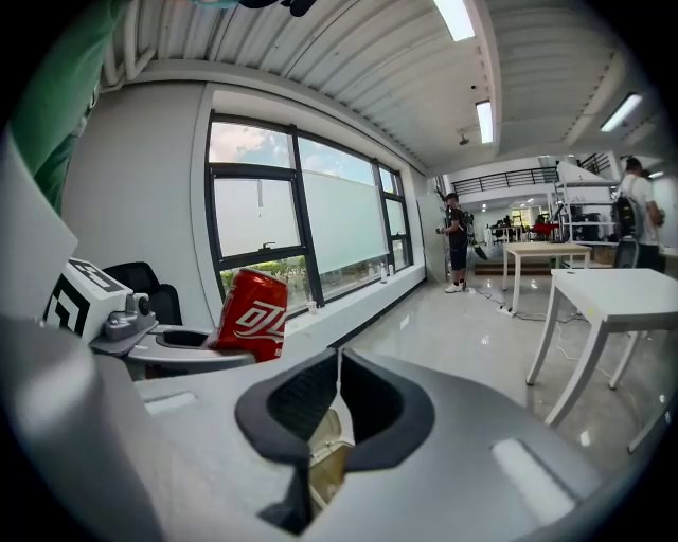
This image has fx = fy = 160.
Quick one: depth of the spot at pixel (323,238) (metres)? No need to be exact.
1.8 m
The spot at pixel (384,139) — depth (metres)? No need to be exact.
2.1 m
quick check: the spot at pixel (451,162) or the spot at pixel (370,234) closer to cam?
the spot at pixel (370,234)
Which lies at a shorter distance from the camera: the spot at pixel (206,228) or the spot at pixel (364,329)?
the spot at pixel (206,228)
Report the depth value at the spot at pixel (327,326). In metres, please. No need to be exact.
1.5 m
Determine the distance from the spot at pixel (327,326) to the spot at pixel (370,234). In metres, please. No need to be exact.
1.6 m
